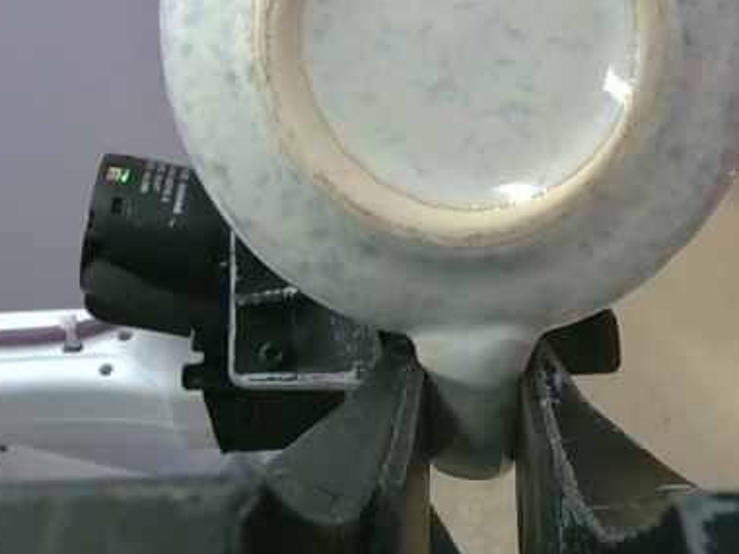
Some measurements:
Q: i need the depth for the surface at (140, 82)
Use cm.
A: 65.8 centimeters.
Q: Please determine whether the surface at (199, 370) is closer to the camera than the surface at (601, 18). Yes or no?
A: No
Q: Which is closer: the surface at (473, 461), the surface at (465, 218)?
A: The surface at (465, 218), it seems.
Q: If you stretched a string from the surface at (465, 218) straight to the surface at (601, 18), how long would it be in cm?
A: About 3.0 centimeters apart.
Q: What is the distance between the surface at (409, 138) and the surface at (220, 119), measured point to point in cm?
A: About 2.6 centimeters, straight-line.
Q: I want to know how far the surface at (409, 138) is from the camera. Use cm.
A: The surface at (409, 138) sits about 9.9 centimeters away.
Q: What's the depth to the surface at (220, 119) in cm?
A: Somewhere near 10.6 centimeters.
